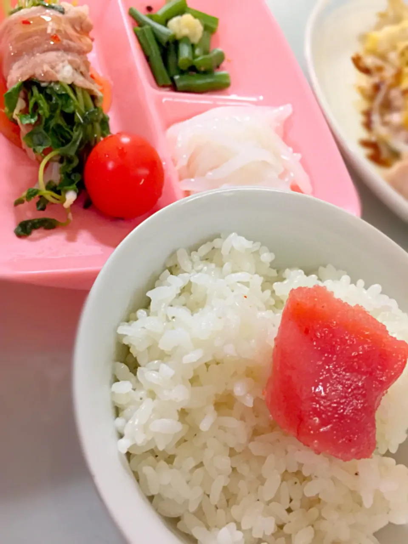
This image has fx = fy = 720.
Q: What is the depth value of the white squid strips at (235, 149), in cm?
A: 25.0 cm.
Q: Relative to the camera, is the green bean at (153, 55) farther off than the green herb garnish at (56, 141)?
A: Yes.
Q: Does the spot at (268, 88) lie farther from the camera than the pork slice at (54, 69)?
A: Yes.
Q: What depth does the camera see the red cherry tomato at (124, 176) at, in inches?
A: 8.9 in.
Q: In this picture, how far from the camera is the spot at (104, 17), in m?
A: 0.277 m.
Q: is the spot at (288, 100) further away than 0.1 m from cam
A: Yes.
